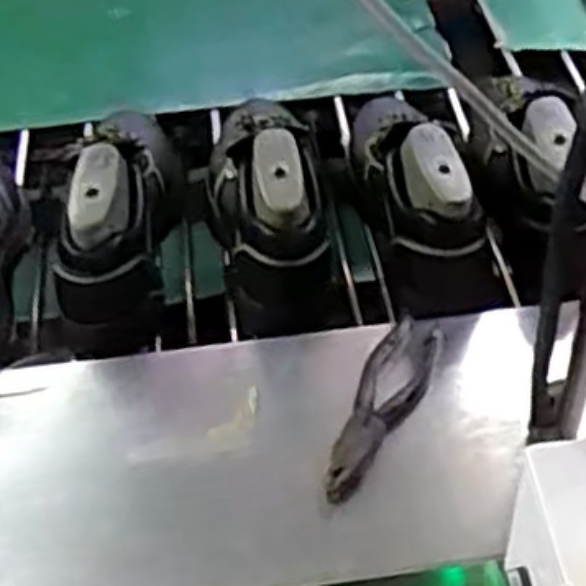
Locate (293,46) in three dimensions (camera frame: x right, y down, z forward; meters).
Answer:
(0.000, -0.344, 1.488)

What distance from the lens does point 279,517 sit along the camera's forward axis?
2.488ft

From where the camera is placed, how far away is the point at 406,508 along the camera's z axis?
29.99 inches

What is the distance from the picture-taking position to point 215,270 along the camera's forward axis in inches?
60.86

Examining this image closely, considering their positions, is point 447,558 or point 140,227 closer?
point 447,558

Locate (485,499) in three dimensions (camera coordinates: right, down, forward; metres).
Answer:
(0.139, 0.149, 0.759)

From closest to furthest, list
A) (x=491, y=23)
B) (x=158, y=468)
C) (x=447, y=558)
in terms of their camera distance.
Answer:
(x=447, y=558) < (x=158, y=468) < (x=491, y=23)

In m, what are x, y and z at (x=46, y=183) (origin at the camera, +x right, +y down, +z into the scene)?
(-0.386, -0.172, 1.674)

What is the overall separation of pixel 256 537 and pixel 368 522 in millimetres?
81

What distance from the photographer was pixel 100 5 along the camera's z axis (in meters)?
1.46

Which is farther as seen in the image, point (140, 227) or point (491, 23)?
point (491, 23)

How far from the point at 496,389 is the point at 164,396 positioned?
26.7 centimetres

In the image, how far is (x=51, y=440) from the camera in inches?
32.23

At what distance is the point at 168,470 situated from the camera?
0.80m

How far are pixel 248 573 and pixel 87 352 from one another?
0.28 metres

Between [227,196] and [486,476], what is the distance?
0.40 metres

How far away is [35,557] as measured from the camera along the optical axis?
748mm

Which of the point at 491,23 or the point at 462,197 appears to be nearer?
the point at 462,197

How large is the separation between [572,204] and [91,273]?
0.42 meters

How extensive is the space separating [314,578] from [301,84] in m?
0.75

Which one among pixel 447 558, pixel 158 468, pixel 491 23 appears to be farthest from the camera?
pixel 491 23

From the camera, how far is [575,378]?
2.320 ft

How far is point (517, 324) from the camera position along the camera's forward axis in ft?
2.97
